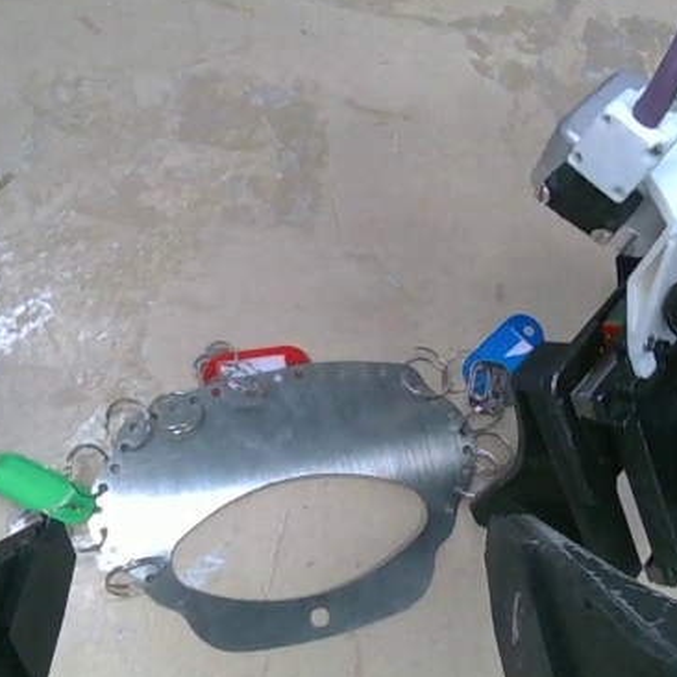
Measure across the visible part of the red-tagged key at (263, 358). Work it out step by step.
Actual size ≈ 4.7 cm
Endpoints: (202, 369), (304, 351)
Size in the image = √((304 − 202)² + (369 − 351)²) = 104 px
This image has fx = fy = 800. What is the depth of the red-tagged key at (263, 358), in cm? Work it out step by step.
Depth = focal length × actual size ÷ size in the image = 800 × 4.7 ÷ 104 = 36.2 cm
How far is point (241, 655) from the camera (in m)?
0.338
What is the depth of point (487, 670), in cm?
35.3
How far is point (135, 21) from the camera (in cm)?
39.2
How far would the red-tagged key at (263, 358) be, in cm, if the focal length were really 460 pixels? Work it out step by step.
Depth = focal length × actual size ÷ size in the image = 460 × 4.7 ÷ 104 = 20.8 cm
